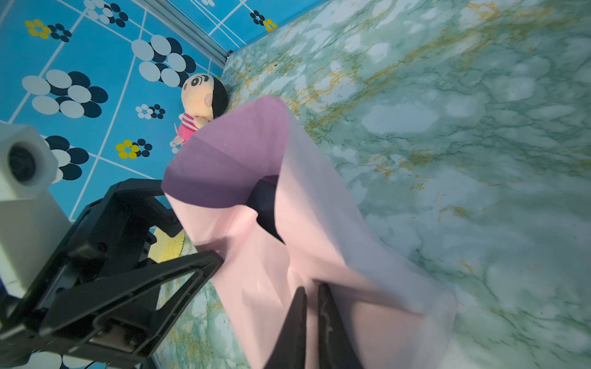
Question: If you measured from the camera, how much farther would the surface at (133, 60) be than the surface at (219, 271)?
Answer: Around 15.8 inches deeper.

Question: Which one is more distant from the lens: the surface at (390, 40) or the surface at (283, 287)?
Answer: That would be the surface at (390, 40).

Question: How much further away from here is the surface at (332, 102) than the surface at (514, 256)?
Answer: Depth difference is 6.1 inches.

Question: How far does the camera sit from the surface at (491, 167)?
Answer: 7.0 inches from the camera.

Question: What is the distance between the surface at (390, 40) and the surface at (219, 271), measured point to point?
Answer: Roughly 12.7 inches in a straight line.

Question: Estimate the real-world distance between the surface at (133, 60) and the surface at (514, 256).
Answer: I'd say 31.6 inches.

